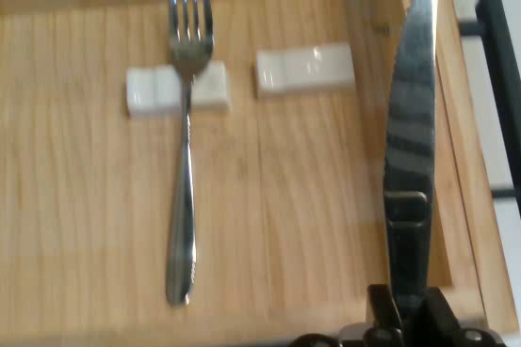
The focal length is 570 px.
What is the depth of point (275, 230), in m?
0.41
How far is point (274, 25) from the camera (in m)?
0.45
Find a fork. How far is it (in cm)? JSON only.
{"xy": [191, 49], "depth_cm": 41.9}
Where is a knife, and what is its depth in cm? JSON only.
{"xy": [411, 115], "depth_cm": 15.7}
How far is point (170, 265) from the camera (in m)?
0.40
